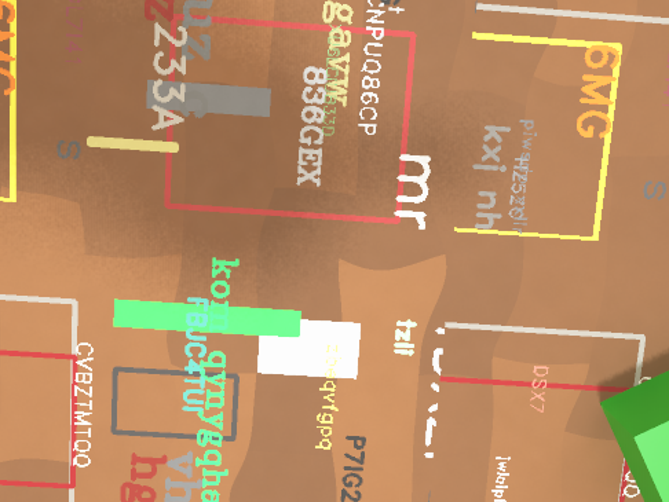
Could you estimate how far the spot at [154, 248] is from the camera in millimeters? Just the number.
213
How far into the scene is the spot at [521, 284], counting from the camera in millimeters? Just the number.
217
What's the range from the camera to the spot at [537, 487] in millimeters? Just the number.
227
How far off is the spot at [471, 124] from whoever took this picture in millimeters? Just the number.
209
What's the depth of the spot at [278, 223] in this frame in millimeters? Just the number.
213
